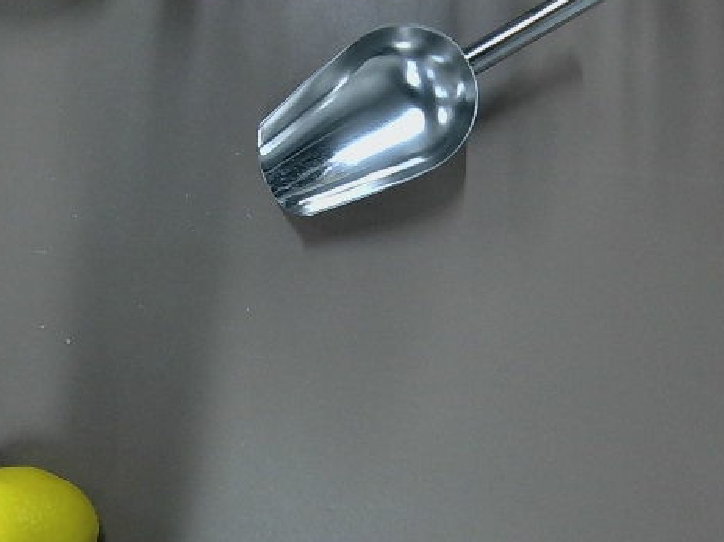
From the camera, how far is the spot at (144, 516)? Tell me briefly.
The spot at (144, 516) lies at roughly 0.452 m from the camera.
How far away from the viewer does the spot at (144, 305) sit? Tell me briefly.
The range from the camera to the spot at (144, 305) is 0.469 m.
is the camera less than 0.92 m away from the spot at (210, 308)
Yes
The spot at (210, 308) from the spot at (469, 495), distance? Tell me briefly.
Between the spot at (210, 308) and the spot at (469, 495), the distance is 0.206 m.
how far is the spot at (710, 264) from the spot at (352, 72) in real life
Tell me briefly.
The spot at (352, 72) and the spot at (710, 264) sit about 0.268 m from each other.
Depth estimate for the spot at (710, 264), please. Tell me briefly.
The spot at (710, 264) lies at roughly 0.489 m from the camera.
